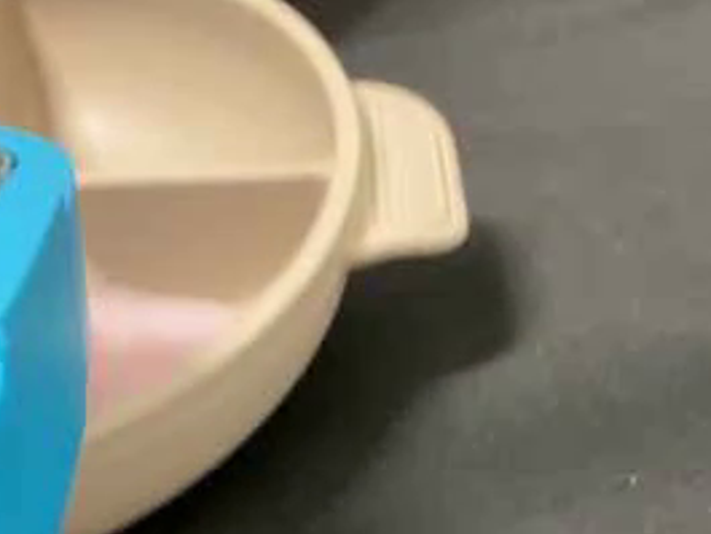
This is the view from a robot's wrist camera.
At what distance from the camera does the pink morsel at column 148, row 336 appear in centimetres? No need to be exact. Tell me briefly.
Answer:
Close to 25 centimetres.
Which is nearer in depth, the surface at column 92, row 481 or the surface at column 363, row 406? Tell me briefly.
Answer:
I'd say the surface at column 92, row 481.
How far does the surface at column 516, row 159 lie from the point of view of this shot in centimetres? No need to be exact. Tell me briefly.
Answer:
The surface at column 516, row 159 sits about 32 centimetres away.
